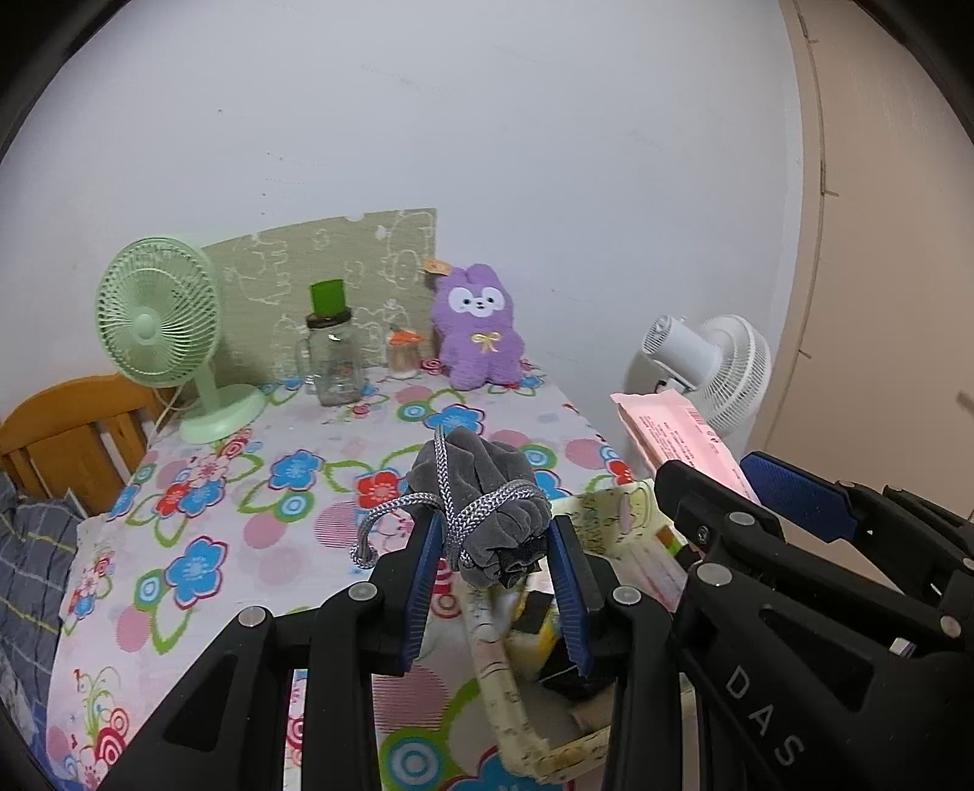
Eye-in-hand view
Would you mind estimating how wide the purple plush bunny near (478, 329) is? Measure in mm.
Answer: 125 mm
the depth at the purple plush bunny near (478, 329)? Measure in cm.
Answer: 57.4 cm
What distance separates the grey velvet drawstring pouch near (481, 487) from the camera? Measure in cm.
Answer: 12.8 cm
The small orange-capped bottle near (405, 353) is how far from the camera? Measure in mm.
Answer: 604 mm
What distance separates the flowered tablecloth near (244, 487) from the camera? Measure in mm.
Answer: 386 mm
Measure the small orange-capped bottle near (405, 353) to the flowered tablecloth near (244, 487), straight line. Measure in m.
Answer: 0.335 m
